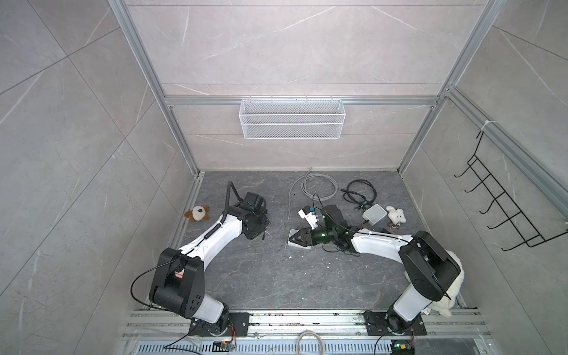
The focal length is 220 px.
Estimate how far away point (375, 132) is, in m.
1.085
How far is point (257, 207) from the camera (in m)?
0.726
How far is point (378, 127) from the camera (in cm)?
106.5
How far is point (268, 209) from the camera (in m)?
1.063
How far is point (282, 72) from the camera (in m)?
0.860
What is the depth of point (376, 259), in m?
0.907
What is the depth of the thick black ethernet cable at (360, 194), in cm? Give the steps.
Opposite edges: (349, 182), (372, 205)
Real span: about 17.0 cm
Apparent span = sqrt((372 - 349)^2 + (205 - 182)^2) = 33 px
Distance = focal length * real span / apparent span = 220 * 17.0 / 33 = 113.3 cm
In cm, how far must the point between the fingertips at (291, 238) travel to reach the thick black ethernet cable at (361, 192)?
49.8
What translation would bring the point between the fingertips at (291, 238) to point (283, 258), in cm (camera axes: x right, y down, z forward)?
-3.4, 9.5, 6.1
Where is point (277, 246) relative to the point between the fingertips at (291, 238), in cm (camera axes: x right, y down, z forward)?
-5.9, 5.5, 9.2
